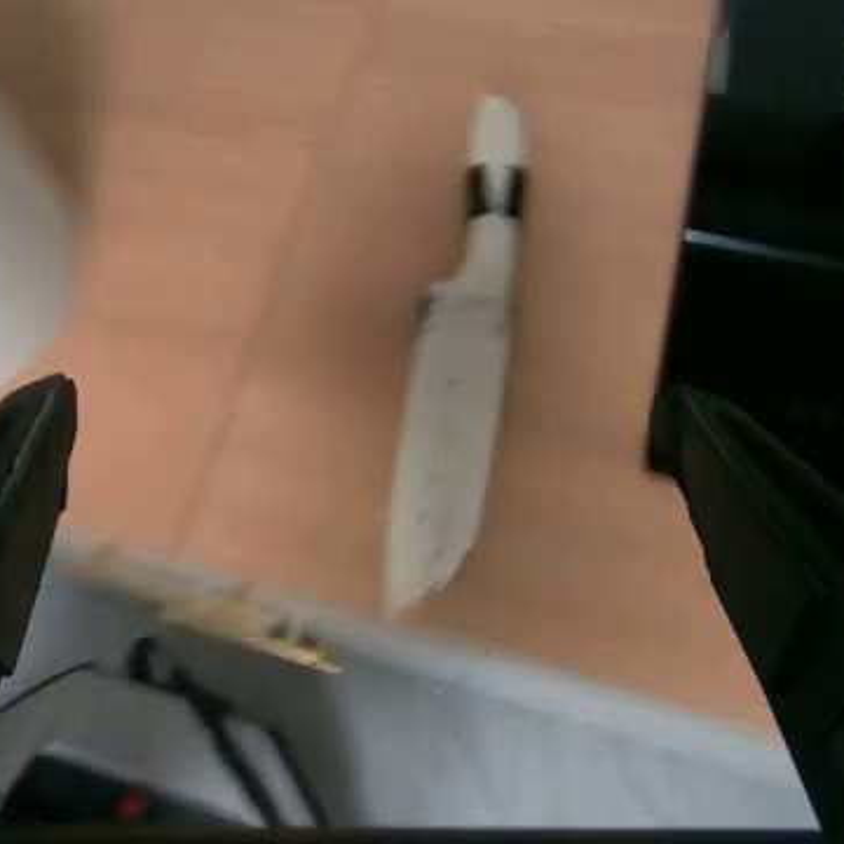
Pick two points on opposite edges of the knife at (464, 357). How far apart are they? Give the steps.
Real size ~ 4.3 cm
Edges: (415, 349), (507, 365)
Size in pixels = sqrt((507 - 415)**2 + (365 - 349)**2) = 93 px
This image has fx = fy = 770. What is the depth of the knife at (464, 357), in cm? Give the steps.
Distance from the camera = focal length * real size / size in pixels = 770 * 4.3 / 93 = 35.6 cm
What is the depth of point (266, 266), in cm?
39.8
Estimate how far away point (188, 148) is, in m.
0.43
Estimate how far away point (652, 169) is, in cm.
39.1
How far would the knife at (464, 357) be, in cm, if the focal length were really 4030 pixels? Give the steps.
Distance from the camera = focal length * real size / size in pixels = 4030 * 4.3 / 93 = 186.3 cm
